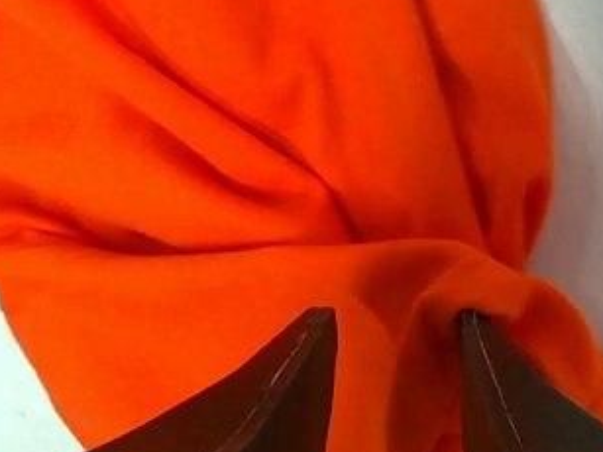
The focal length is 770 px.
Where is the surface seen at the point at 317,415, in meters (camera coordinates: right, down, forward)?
(0.003, 0.030, 0.124)

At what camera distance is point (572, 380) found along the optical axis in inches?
6.04

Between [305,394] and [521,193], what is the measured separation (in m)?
0.07

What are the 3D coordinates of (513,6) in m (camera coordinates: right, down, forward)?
(0.044, -0.046, 0.158)

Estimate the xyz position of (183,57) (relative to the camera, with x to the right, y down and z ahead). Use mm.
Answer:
(-27, -39, 187)

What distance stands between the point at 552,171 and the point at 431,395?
0.179 ft

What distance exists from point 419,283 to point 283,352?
0.05 metres

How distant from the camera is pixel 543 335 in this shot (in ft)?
0.50

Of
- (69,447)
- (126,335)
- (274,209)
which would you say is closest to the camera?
(274,209)

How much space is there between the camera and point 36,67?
240mm

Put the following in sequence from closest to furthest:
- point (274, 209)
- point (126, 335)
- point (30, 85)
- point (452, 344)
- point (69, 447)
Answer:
point (452, 344) < point (274, 209) < point (126, 335) < point (30, 85) < point (69, 447)

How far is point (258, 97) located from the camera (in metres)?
0.18

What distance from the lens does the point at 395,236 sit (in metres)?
0.17

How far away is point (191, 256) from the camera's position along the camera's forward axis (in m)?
0.20

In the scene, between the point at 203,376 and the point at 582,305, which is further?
the point at 203,376

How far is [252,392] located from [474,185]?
0.274 feet

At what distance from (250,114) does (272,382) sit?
0.313 ft

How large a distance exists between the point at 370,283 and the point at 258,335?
0.127ft

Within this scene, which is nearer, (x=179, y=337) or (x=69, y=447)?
(x=179, y=337)

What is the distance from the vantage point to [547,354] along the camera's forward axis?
0.499 feet

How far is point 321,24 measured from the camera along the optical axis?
0.17 m

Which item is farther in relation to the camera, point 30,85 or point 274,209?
point 30,85

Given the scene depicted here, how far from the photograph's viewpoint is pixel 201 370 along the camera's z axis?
20.6 centimetres
